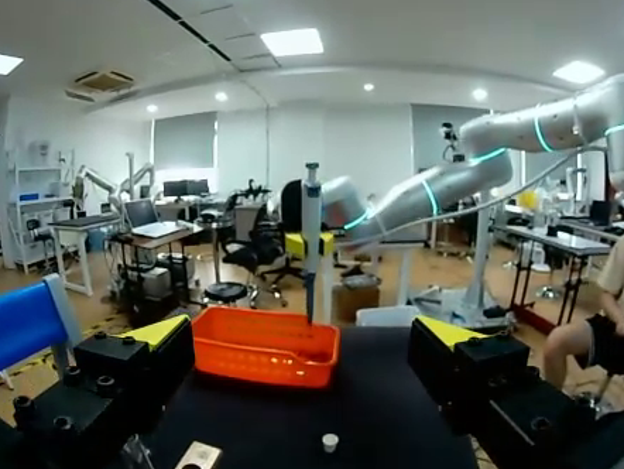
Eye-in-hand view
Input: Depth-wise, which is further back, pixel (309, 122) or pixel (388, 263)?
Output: Pixel (309, 122)
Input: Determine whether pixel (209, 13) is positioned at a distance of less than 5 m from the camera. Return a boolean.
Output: True
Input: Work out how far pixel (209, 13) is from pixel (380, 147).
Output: Roughly 3.73 m
